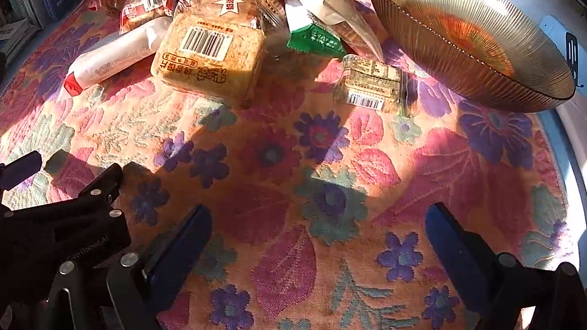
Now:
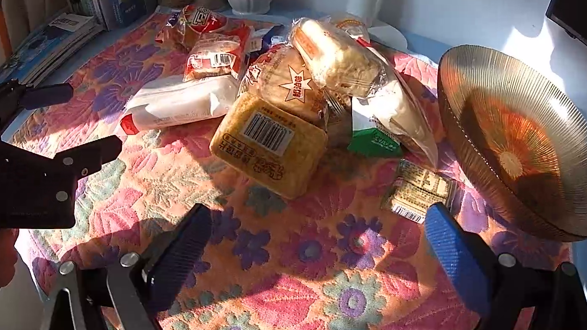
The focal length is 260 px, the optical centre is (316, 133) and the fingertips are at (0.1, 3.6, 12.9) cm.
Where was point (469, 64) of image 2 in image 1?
out of view
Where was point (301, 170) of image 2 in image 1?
[244, 71]
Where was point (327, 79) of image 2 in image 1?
out of view
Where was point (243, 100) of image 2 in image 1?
[178, 21]
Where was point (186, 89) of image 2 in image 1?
[123, 36]
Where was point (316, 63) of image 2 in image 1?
out of view
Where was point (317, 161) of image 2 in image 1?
[259, 62]
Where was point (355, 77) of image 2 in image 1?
out of view
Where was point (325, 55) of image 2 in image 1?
out of view
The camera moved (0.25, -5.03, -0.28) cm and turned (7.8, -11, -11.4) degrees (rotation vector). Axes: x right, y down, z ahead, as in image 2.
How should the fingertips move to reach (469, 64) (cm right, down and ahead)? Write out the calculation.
Same point in image 1: out of view, so can't triangulate
Depth ≈ 27.2 cm
Right of the camera ≈ 18.9 cm
Down from the camera ≈ -8.4 cm
From the fingertips = (right, down, depth) - fingertips = (18.9, -8.4, 27.2) - (0.1, 3.6, 12.9) = (18.8, -12.0, 14.3) cm
Would closing now pinch that exact spot? no
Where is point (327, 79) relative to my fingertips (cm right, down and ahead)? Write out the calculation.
Same point in image 1: out of view, so can't triangulate
Depth ≈ 17.2 cm
Right of the camera = (x - centre x) * depth / focal length = (327 - 316) * 17.2 / 260 = 0.7 cm
Down from the camera = (y - centre y) * depth / focal length = (79 - 133) * 17.2 / 260 = -3.6 cm
From the fingertips = (right, down, depth) - fingertips = (0.7, -3.6, 17.2) - (0.1, 3.6, 12.9) = (0.6, -7.2, 4.3) cm
Would closing now pinch that exact spot? no
